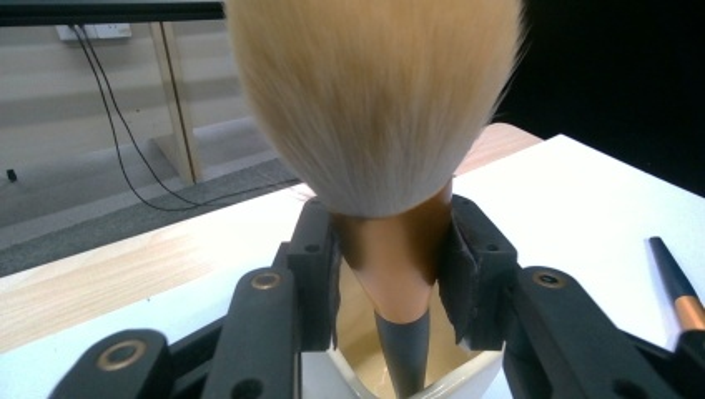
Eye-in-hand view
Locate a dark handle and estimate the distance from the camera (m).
408,353, 0.104 m
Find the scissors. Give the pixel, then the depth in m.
not in the image
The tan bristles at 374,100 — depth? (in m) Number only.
0.055
